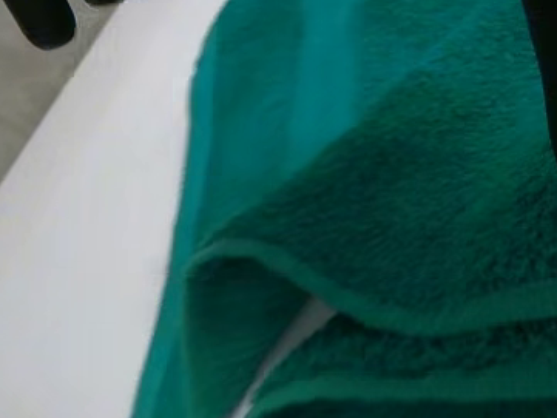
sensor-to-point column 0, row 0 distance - 0.590m
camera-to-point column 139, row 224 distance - 0.328m
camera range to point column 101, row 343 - 0.290m
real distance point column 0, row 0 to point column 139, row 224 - 0.398m
